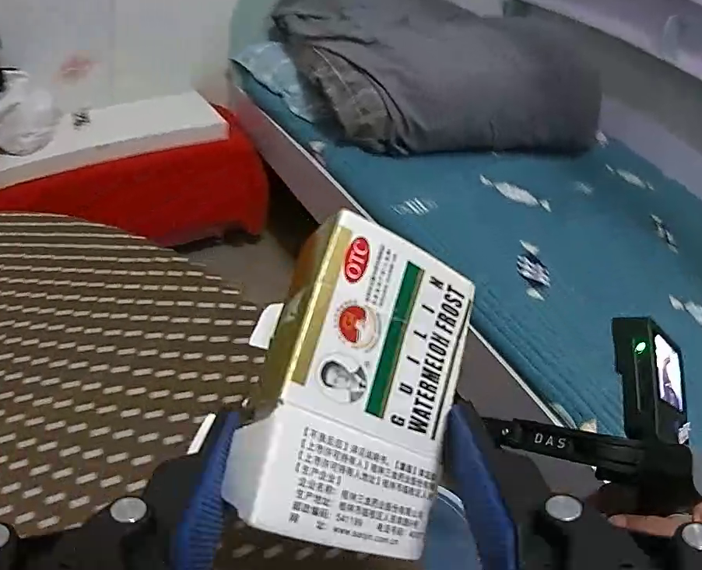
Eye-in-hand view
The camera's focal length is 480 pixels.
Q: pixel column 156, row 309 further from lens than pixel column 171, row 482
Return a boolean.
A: True
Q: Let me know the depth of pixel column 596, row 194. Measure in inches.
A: 44
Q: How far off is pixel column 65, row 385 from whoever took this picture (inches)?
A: 8
